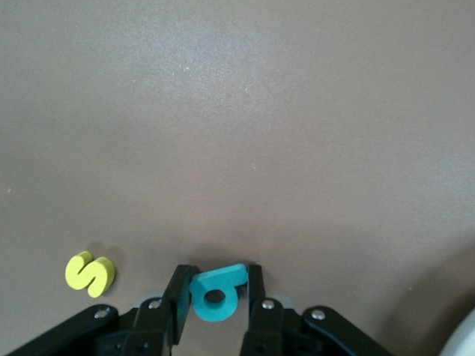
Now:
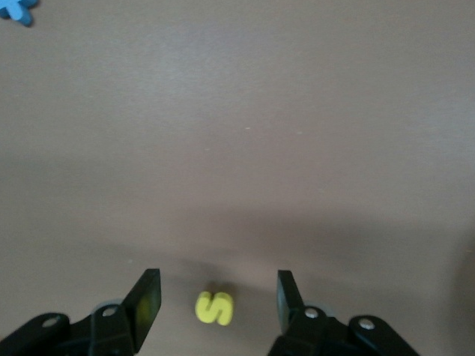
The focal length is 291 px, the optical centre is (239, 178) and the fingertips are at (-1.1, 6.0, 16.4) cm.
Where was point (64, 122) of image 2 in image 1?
out of view
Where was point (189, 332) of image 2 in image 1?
[52, 296]
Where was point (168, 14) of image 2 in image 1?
out of view
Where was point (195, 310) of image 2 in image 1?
[65, 271]
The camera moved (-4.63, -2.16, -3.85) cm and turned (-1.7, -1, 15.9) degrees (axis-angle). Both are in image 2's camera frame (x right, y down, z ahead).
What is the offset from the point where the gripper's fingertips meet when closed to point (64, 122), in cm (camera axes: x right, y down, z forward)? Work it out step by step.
Match in image 1: out of view, so can't triangulate
Estimated depth ~ 20.1 cm
Right of the camera ~ -12.3 cm
Down from the camera ~ -3.9 cm
From the fingertips = (right, down, depth) - fingertips = (-12.3, -3.9, 20.1) - (-1.1, 6.0, 16.4) = (-11.2, -9.9, 3.7) cm
Would the fingertips close on that exact spot? no
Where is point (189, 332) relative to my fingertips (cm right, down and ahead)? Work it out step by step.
Match in image 1: (52, 296)
Lens distortion: small
With the camera's turn undone = (52, 296) rotated by (1.7, 1, -15.9) degrees = (99, 330)
Disparity in x = 99 - 189 = -90 px
Pixels from centre = 99 - 239 = -140 px
Depth = (focal length * move right - pixels from centre * move ahead) / disparity = (291 * (-4.63) - (-140) * (-3.85)) / (-90) = (-1347.33 - 539) / (-90) = -1886.33 / (-90) = 21.0 cm
Right of the camera ~ -3.7 cm
Down from the camera ~ 11.3 cm
From the fingertips = (right, down, depth) - fingertips = (-3.7, 11.3, 21.0) - (-1.1, 6.0, 16.4) = (-2.6, 5.3, 4.6) cm
Would the fingertips close on that exact spot? no
